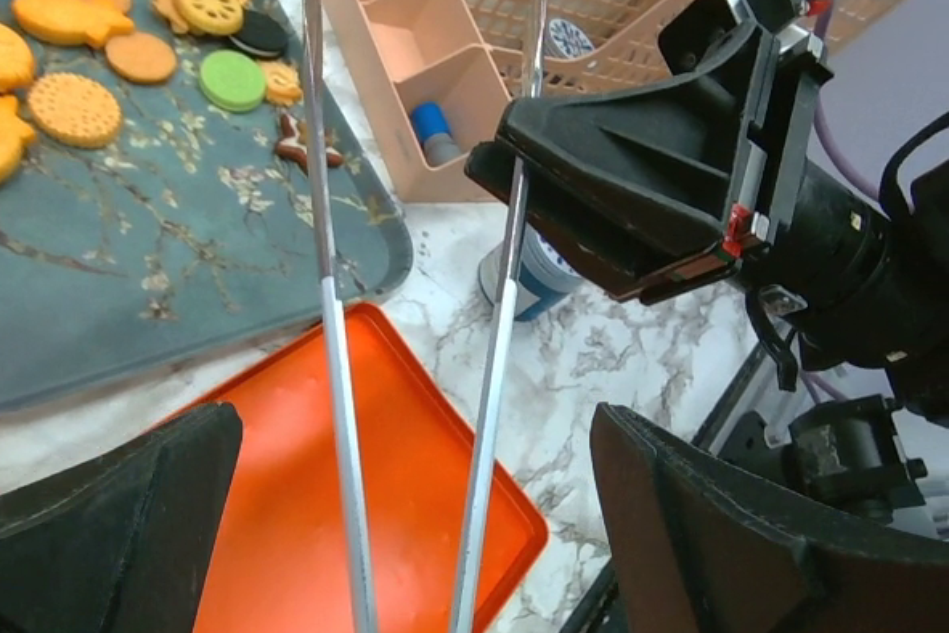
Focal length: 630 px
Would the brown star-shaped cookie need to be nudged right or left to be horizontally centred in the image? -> right
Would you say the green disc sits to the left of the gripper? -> Yes
